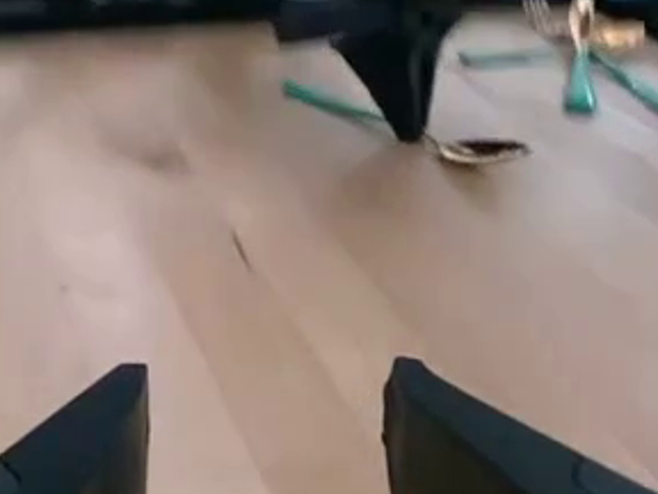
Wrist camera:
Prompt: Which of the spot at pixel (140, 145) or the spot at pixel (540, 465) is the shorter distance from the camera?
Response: spot at pixel (540, 465)

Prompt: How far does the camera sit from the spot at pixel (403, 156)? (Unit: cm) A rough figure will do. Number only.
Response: 47

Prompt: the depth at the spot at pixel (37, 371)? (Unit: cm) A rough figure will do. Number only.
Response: 28

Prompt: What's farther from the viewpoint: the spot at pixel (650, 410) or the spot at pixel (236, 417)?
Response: spot at pixel (650, 410)

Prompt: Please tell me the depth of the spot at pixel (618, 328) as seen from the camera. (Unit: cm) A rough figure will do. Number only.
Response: 37

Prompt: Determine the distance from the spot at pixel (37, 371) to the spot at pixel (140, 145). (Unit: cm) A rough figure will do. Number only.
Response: 19

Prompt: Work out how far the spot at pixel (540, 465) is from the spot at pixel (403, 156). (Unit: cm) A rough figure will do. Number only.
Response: 40

